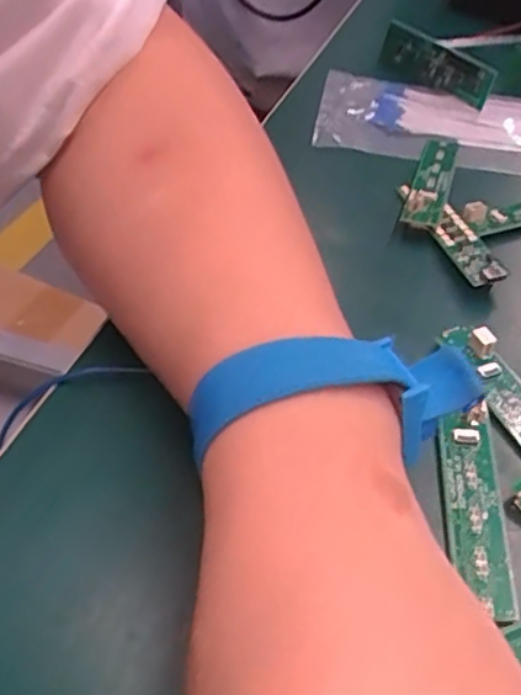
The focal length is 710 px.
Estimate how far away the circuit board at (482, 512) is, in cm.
21.8
